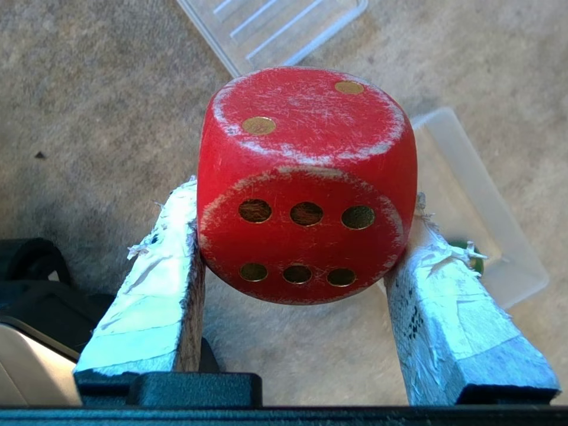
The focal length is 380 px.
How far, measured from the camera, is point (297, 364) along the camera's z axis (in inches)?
23.19

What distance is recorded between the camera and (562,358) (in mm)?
611

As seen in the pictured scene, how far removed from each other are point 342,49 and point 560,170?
0.331m

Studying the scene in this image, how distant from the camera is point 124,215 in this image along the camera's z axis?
0.519 m

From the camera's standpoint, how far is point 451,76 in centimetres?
48.9

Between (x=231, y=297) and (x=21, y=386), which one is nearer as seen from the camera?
(x=21, y=386)

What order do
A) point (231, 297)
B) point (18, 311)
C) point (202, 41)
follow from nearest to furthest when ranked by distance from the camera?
1. point (18, 311)
2. point (202, 41)
3. point (231, 297)

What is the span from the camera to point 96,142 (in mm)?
493

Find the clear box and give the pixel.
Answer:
(477, 178)

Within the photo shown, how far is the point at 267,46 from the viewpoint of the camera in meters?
0.467

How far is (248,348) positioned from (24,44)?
1.672 feet

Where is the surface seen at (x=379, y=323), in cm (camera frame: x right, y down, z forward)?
(14.0, 16.3, 57.5)

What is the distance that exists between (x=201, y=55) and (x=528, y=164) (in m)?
0.446

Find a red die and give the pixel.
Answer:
(306, 178)

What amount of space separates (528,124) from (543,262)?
0.199 m

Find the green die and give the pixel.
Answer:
(477, 261)

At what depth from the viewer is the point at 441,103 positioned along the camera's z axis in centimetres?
49.7

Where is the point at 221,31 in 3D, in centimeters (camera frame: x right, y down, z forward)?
(-7.6, -22.0, 46.1)

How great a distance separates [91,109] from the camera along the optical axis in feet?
1.581
